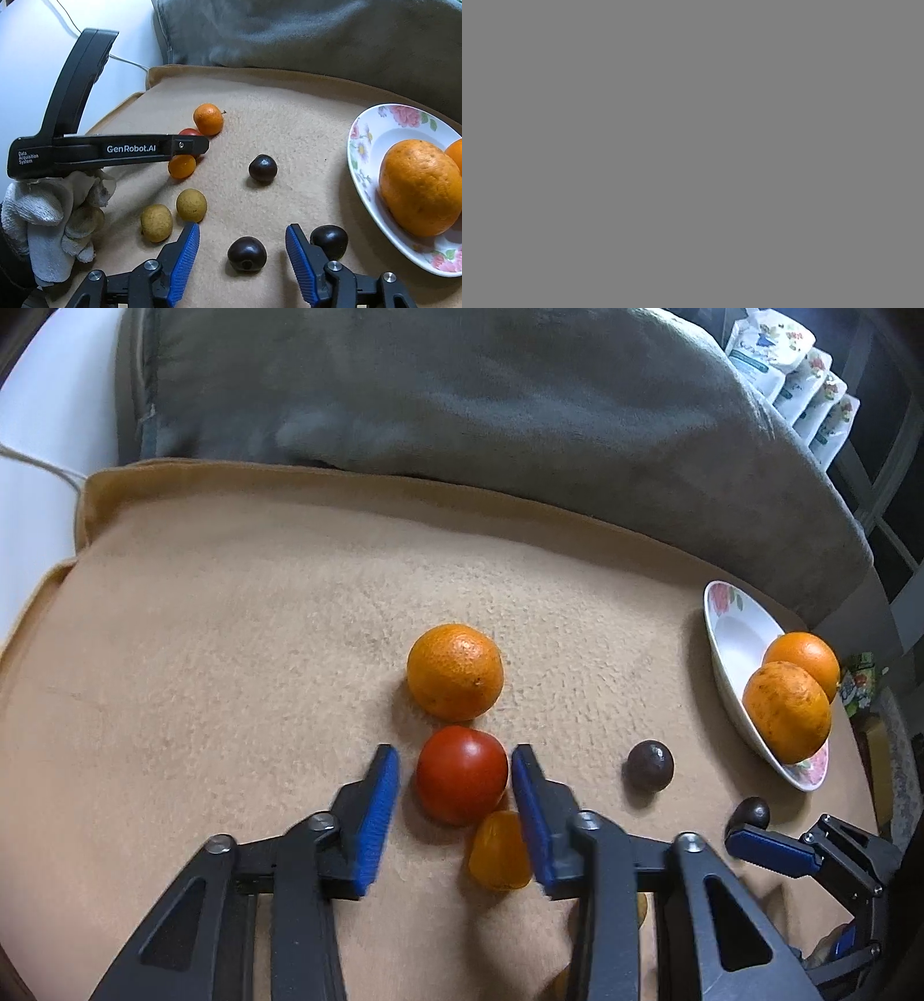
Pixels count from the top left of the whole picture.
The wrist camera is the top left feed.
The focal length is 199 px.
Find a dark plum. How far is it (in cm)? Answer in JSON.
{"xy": [247, 254], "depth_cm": 11.2}
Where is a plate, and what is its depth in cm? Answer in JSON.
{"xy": [367, 180], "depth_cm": 12.3}
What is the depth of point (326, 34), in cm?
17.3
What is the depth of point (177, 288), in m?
0.07
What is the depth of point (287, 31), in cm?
20.0
